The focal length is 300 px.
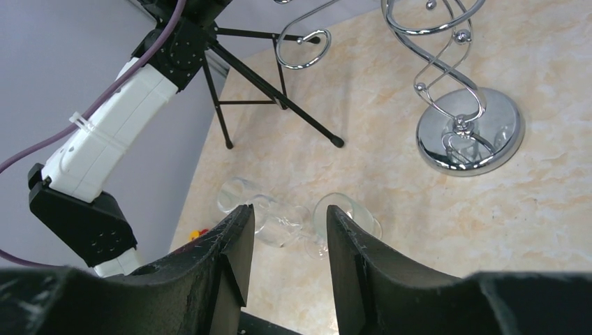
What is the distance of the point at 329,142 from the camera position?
2.060 ft

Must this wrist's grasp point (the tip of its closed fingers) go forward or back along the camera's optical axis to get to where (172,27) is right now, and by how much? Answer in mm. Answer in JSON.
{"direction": "forward", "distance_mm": 192}

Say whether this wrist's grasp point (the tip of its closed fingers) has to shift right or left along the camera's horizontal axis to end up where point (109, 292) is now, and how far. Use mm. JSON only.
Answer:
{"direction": "left", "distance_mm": 21}

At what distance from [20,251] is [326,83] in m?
0.748

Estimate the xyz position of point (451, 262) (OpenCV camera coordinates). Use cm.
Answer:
(21.5, 12.8, 41.5)

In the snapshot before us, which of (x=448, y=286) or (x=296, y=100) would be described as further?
(x=296, y=100)

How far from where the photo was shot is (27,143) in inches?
25.02

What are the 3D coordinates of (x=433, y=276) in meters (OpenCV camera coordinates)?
(0.031, 0.024, 0.067)

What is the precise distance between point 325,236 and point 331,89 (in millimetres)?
334

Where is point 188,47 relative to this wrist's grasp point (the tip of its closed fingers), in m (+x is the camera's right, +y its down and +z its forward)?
(-0.126, -0.167, 0.213)

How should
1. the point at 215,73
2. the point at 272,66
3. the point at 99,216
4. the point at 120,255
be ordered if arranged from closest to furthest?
the point at 99,216
the point at 120,255
the point at 272,66
the point at 215,73

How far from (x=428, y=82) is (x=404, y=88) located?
44 mm

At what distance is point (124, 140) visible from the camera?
36.4cm

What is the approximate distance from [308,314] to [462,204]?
30.3 cm

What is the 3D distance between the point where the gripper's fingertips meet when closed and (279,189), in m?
0.512

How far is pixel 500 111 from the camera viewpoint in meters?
0.435

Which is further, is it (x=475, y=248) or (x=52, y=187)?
(x=475, y=248)

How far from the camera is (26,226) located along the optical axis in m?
0.629

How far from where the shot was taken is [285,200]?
0.638m

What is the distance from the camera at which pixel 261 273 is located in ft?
1.974

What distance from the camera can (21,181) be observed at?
62.5 cm

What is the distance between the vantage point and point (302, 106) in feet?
2.358

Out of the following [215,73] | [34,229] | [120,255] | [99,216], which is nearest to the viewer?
[99,216]

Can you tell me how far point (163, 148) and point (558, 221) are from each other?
87.9 centimetres

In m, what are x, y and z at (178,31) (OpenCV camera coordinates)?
(-0.138, -0.162, 0.350)

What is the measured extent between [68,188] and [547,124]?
2.028ft

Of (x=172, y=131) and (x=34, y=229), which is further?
(x=172, y=131)
